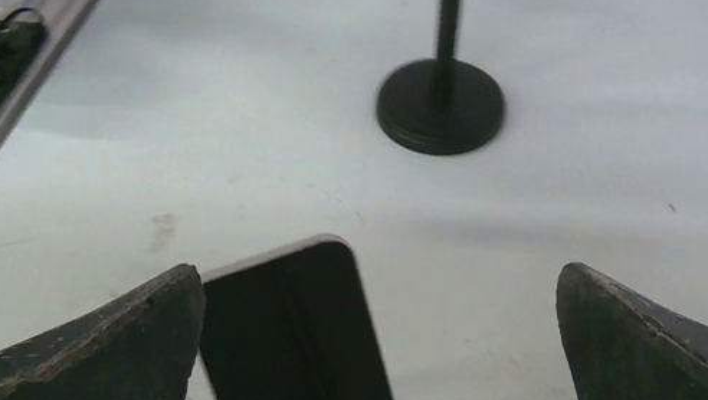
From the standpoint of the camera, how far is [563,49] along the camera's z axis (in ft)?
1.958

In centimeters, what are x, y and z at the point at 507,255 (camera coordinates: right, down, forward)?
(11.1, 4.0, 44.3)

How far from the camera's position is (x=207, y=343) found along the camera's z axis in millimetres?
242

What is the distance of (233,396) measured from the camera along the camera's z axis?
0.249 metres

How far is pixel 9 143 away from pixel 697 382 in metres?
0.567

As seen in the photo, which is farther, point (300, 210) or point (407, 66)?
point (407, 66)

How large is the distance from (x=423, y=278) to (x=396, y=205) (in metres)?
0.069

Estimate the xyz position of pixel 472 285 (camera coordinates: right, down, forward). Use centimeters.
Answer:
(8.3, 5.9, 42.7)

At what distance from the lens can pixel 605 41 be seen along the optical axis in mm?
605

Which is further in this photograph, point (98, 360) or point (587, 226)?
point (587, 226)

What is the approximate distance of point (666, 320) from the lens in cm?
9.9

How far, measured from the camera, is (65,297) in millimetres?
431

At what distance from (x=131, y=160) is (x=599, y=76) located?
42.3cm

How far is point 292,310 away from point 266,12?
47.0cm

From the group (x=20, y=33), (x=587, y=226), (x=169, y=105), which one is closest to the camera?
(x=587, y=226)

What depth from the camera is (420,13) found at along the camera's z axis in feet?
2.101

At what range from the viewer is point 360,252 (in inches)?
17.62

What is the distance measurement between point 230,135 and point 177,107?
6.4 cm

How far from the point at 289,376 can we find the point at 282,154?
0.926ft

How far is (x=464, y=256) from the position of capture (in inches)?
17.42

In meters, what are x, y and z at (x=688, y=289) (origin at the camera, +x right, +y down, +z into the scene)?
(0.233, 0.063, 0.420)

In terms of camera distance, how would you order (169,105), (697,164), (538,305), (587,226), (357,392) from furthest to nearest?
(169,105) → (697,164) → (587,226) → (538,305) → (357,392)

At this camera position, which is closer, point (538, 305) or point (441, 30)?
point (538, 305)
